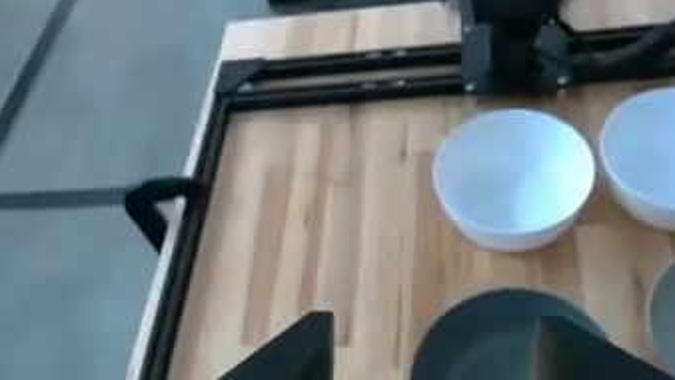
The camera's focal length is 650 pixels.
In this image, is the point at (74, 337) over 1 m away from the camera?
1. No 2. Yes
2
